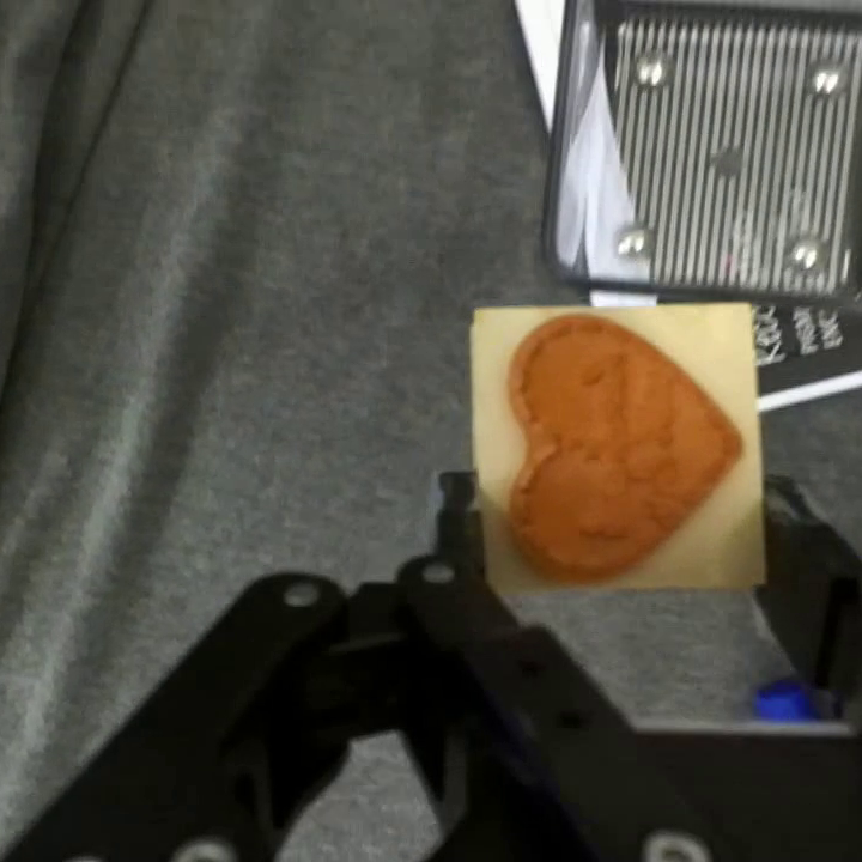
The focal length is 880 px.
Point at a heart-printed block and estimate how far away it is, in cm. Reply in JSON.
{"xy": [632, 438], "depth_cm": 16.1}
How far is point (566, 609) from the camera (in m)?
0.30
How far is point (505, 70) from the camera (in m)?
0.29
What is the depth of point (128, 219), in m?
0.31
